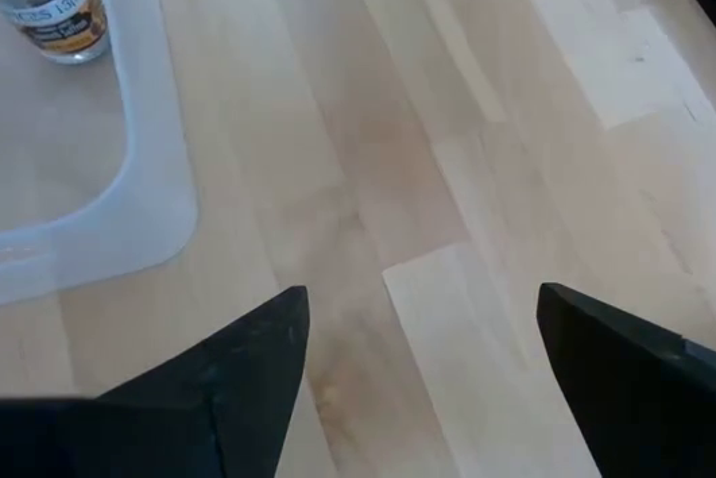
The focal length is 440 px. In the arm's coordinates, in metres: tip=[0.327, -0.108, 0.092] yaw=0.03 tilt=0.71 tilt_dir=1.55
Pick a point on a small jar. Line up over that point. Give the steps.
Small jar: pixel (64, 26)
Spot straight below the gripper: (392, 346)
Gap right in the image ≈ -0.154 m
Gap up in the image ≈ 0.139 m
Image right, in the arm's axes = (cos(yaw), sin(yaw)) = (cos(0.03), sin(0.03)) = (1.000, 0.030)
Image up, in the arm's axes = (-sin(yaw), cos(yaw)) = (-0.030, 1.000)
Move = gap right × image right + gap up × image up = -0.154 × (1.000, 0.030) + 0.139 × (-0.030, 1.000) = (-0.158, 0.134) m
Target = tip + move = (0.327, -0.108) + (-0.158, 0.134) = (0.169, 0.026) m
Distance to move = √((-0.158)² + 0.134²) = 0.207 m
Already lined up (within 0.02 m)? 0.207 ≥ 0.02, so no
